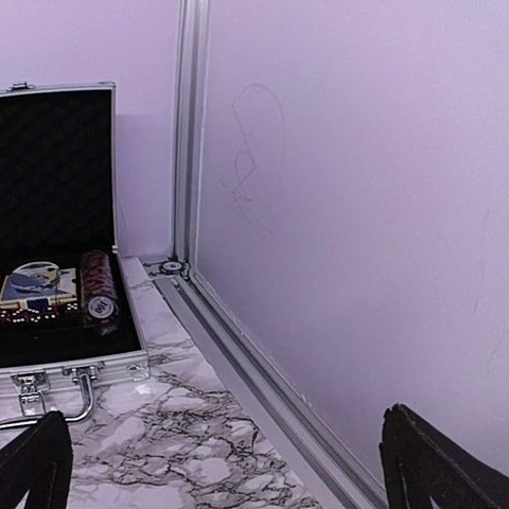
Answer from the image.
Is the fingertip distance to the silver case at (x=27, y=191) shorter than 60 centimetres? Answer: yes
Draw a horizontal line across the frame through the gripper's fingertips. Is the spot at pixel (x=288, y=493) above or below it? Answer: below
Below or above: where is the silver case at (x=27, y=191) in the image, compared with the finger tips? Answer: above
